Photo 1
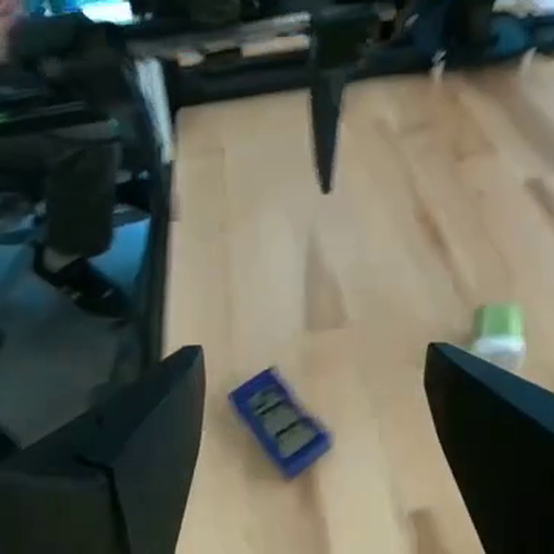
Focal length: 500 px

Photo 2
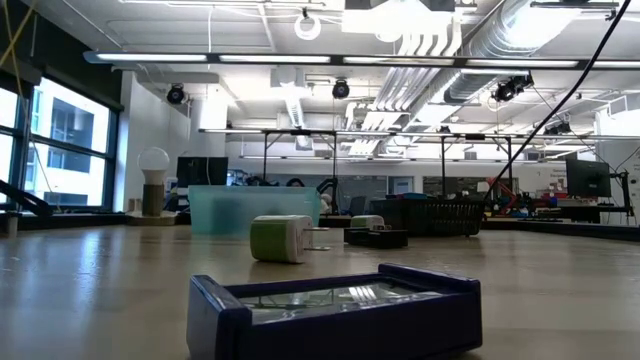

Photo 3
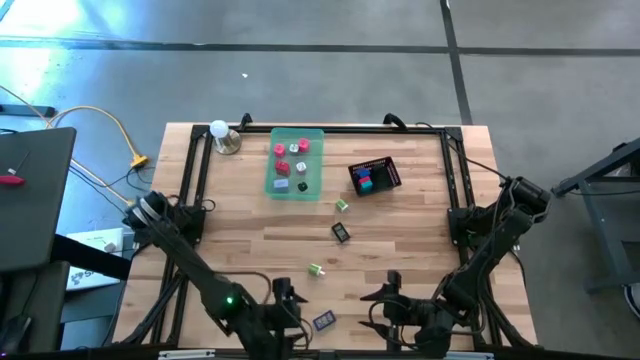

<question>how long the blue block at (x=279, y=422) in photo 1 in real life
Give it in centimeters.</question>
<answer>About 6.5 centimeters.</answer>
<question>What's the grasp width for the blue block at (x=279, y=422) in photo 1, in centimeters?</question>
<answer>About 3.3 centimeters.</answer>
